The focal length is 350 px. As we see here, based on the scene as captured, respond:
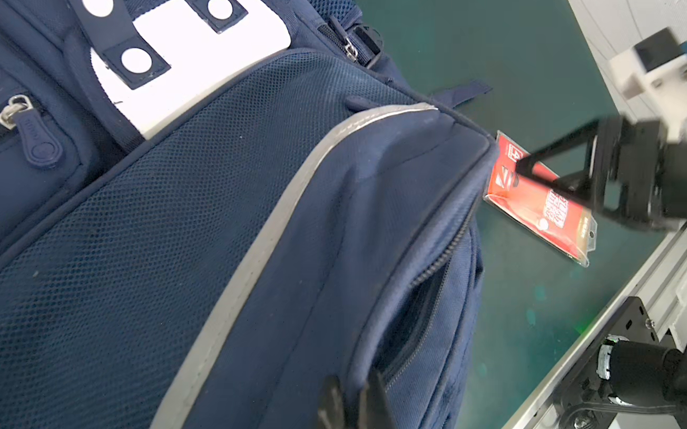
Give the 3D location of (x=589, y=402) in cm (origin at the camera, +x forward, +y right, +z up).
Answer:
(38.5, 26.4, -18.8)

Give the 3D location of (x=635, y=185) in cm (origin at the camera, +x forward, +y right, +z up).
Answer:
(25.1, 21.0, 2.0)

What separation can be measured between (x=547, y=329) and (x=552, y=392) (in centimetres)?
6.1

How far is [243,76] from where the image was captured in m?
0.190

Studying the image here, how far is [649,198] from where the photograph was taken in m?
0.246

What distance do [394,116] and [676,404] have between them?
0.389 metres

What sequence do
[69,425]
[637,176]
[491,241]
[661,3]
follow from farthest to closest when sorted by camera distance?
[661,3] > [491,241] > [637,176] > [69,425]

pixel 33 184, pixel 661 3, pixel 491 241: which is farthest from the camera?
pixel 661 3

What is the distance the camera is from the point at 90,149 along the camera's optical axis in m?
0.168

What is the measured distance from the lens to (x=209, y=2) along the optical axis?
204 mm

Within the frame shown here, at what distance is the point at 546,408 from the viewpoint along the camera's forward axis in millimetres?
383

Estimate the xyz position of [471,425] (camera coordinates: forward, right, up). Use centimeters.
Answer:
(33.8, 12.0, -18.3)

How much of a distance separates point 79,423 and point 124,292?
0.046 m

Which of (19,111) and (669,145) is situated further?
(669,145)

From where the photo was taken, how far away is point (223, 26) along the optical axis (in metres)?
0.204

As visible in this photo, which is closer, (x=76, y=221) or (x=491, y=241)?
(x=76, y=221)

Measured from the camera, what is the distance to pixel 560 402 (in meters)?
0.382

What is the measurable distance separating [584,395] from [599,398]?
1.9cm

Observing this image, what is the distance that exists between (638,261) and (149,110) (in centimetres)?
61.1

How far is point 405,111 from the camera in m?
0.177

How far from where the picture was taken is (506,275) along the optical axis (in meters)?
0.383

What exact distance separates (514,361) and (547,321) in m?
0.066

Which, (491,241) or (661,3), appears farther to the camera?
(661,3)
